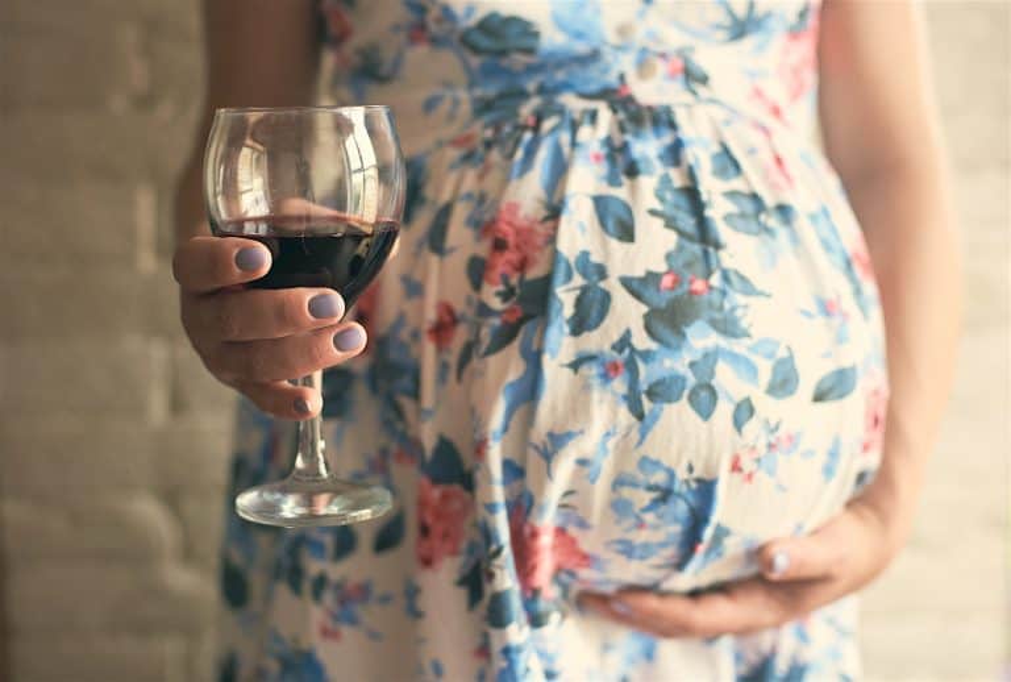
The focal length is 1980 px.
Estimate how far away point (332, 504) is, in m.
0.88
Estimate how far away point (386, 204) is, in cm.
84.9
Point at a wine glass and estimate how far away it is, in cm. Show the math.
Pixel: (311, 245)
Endpoints: (303, 107), (319, 522)
Size in pixels = √((319 - 303)² + (522 - 107)²) = 415 px
Actual size ≈ 17.5 cm
Distance = focal length · actual size / size in pixels = 1980 · 17.5 / 415 = 83.5 cm
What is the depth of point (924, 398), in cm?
107.1
